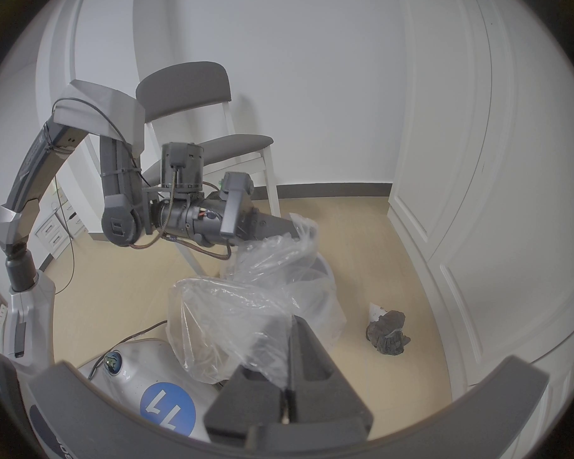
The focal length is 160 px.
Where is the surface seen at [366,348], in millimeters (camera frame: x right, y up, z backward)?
(221, -330, -361)

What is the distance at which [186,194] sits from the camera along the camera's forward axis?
0.176 m

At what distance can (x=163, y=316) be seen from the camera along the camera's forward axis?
0.473 m

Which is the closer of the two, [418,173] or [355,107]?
[418,173]

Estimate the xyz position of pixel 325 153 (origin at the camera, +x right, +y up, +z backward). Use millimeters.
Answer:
(207, 413, -823)

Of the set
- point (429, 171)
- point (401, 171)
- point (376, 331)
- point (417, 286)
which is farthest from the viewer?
point (401, 171)

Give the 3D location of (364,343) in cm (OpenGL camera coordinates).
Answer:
(22.0, -31.9, -37.3)

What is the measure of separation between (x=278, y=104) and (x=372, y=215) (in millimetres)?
744

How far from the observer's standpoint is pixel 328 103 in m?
0.657

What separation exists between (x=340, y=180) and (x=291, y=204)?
1.073 ft

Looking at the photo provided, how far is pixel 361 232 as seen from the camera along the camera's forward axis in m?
0.722

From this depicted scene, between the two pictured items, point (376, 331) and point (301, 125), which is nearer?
point (376, 331)

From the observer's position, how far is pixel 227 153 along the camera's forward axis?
0.366 m

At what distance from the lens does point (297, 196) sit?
100.5 centimetres

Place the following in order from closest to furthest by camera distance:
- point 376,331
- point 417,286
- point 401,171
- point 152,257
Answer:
point 376,331, point 417,286, point 401,171, point 152,257

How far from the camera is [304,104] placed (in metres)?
0.673

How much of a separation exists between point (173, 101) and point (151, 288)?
0.797 metres

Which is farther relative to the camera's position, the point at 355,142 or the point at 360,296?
the point at 355,142

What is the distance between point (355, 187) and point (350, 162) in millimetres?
160

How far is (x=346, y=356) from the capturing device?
354 mm

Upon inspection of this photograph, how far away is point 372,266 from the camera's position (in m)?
0.572

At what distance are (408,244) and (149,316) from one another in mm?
1094

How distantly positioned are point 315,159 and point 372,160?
1.062 feet
